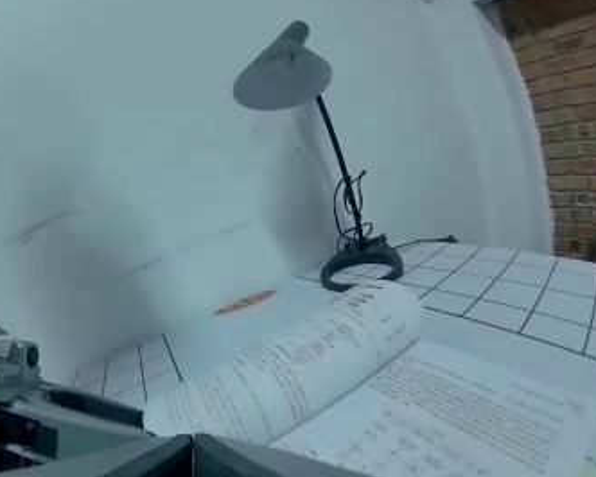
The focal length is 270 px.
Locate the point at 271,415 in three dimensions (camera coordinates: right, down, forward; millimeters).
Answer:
(-11, 128, 176)

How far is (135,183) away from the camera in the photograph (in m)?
0.452

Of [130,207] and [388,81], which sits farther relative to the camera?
[388,81]

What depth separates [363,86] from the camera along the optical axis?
0.746 metres

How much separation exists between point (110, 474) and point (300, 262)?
583mm

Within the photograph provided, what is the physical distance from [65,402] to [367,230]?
2.125ft

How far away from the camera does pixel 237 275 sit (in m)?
0.546

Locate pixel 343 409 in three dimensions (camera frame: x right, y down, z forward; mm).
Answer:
(45, 132, 199)

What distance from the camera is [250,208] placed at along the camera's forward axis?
568 mm

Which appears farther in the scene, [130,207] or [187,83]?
[187,83]

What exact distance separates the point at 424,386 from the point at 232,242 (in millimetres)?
426

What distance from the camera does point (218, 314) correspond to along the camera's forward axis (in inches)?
19.12

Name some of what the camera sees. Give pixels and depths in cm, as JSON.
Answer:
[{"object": "book", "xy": [390, 366], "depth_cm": 23.7}]

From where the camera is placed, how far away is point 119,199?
0.434 meters

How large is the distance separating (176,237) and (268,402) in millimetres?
395

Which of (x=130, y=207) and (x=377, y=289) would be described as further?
(x=130, y=207)

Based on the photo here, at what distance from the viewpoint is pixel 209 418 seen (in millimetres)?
156

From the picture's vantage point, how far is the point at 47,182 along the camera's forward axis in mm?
364
